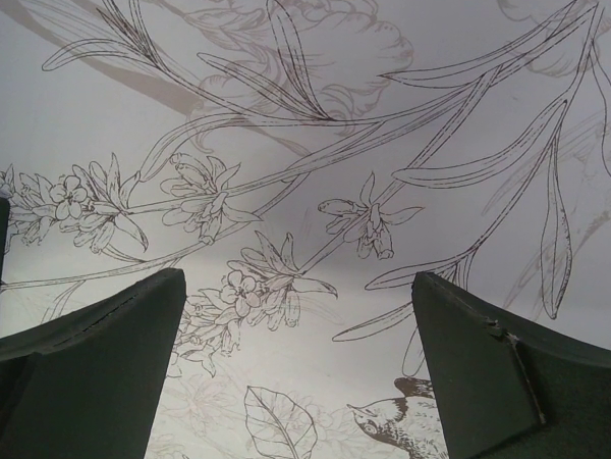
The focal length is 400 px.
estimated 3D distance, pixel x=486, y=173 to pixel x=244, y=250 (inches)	4.6
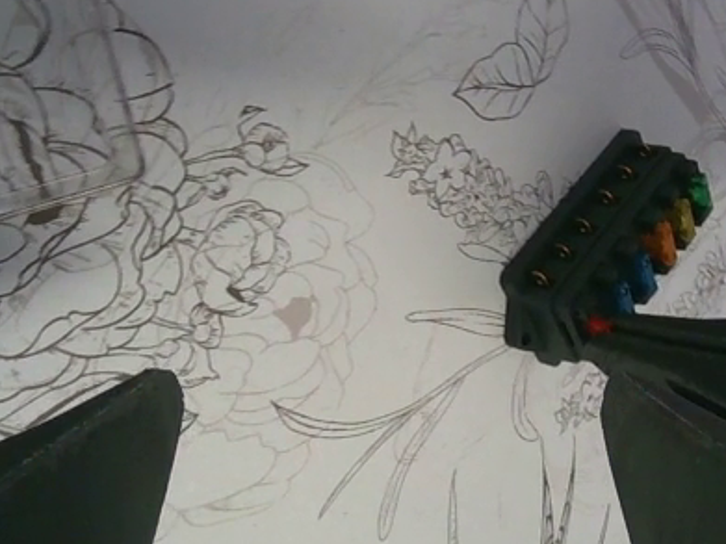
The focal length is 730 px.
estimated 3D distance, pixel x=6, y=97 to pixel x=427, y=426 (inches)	6.8
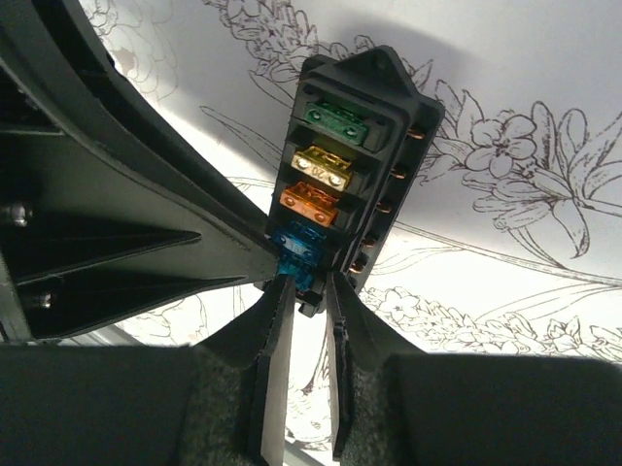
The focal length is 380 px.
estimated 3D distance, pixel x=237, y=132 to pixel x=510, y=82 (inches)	4.3
